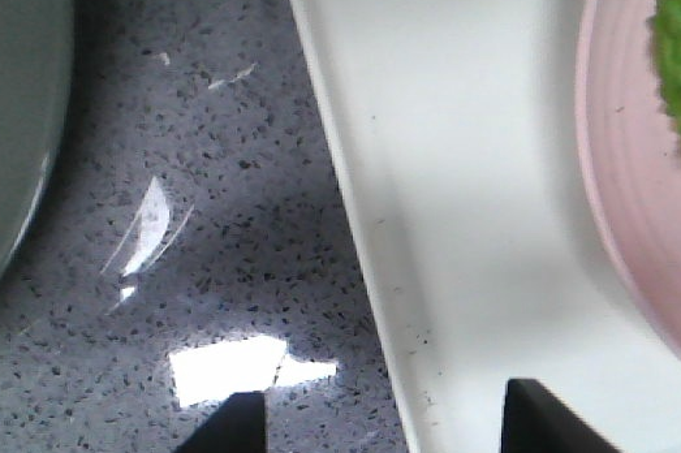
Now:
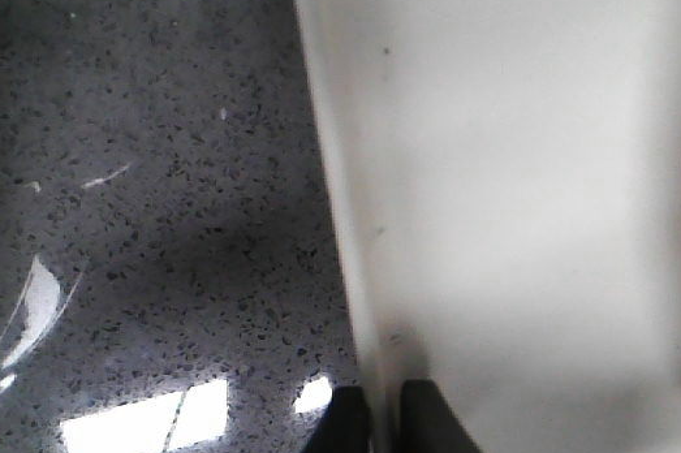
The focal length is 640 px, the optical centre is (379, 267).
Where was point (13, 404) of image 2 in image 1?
[139, 301]
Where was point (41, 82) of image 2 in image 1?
out of view
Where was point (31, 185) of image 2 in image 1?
[160, 57]
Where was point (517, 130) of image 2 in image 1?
out of view
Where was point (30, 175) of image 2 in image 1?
[159, 45]
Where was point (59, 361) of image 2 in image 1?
[187, 257]
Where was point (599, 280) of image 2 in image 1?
out of view
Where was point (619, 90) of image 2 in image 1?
out of view
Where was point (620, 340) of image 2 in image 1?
out of view
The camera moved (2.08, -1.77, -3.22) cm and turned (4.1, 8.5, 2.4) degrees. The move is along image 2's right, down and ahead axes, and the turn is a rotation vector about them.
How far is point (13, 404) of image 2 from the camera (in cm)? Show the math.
In image 1: (139, 301)
Lens distortion: small
Corrected for the turn = (139, 301) rotated by (-4.1, -8.5, -2.4) degrees = (24, 364)
Shift in y = 364 − 404 = -40 px
Pixels from centre = 364 − 267 = 97 px
Depth = (focal length × move down − pixels from centre × move ahead) ÷ shift = (640 × (-1.77) − 97 × (-3.22)) ÷ (-40) = (-1132.8 − (-312.34)) ÷ (-40) = -820.46 ÷ (-40) = 20.5 cm
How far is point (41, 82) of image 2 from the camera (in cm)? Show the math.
In image 1: out of view, so can't triangulate
Depth by eye ≈ 21.1 cm
